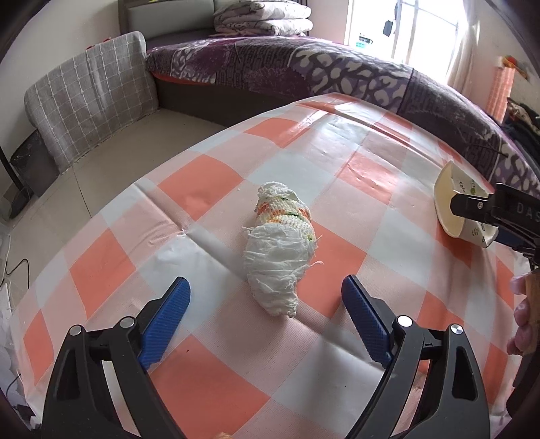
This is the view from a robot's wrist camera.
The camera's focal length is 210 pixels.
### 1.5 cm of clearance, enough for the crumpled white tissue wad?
no

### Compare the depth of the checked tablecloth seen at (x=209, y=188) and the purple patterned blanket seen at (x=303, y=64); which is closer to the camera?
the checked tablecloth

